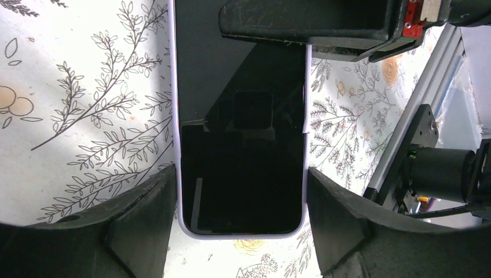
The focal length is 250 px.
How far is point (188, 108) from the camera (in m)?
0.13
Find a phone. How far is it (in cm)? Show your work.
Pixel: (239, 98)
Edge pixels: (239, 41), (239, 237)
Size in the image = 237 − 41 = 196 px
Real size ≈ 10.8 cm
Depth = focal length × real size ÷ size in the image = 250 × 10.8 ÷ 196 = 13.8 cm
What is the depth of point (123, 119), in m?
0.14
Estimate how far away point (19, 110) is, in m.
0.11
